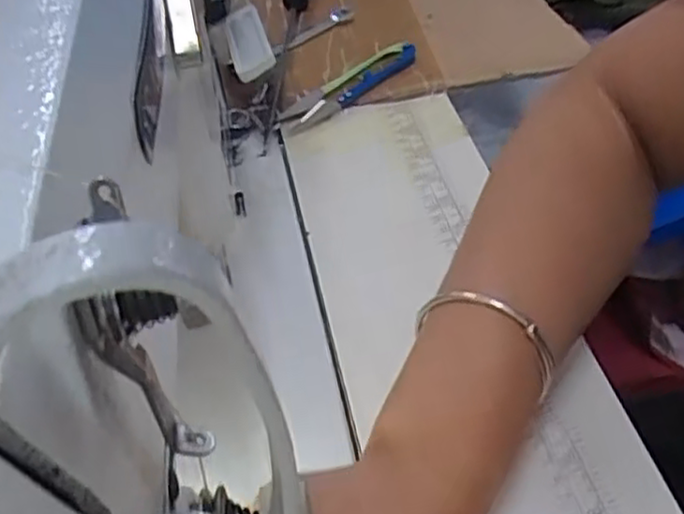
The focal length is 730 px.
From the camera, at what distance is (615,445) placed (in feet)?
1.03

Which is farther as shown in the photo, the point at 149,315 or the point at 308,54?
the point at 308,54

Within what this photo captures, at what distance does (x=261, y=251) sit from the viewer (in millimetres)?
440

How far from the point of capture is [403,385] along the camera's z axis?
12.10 inches

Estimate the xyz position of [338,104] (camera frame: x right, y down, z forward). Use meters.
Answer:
(-0.002, -0.107, 0.512)

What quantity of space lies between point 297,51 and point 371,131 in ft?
0.36

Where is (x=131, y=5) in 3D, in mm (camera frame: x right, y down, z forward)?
(-113, -136, 393)

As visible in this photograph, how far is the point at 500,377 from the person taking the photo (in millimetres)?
287

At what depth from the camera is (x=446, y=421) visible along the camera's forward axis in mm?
278

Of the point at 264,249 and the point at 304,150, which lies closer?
the point at 264,249

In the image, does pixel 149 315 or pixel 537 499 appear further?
pixel 537 499

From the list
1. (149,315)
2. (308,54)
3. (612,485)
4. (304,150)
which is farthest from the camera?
(308,54)

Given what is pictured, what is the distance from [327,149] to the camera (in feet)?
1.57

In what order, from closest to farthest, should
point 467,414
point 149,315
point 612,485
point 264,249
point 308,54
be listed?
point 149,315 → point 467,414 → point 612,485 → point 264,249 → point 308,54

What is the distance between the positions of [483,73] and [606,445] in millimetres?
308

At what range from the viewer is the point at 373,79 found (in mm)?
522

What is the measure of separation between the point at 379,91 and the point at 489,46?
4.11 inches

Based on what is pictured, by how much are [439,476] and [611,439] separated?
0.10 m

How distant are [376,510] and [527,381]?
87mm

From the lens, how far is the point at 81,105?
1.570ft

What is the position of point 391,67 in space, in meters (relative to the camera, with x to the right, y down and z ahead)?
(0.036, -0.138, 0.530)

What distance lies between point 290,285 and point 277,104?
0.447ft

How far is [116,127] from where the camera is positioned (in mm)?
501
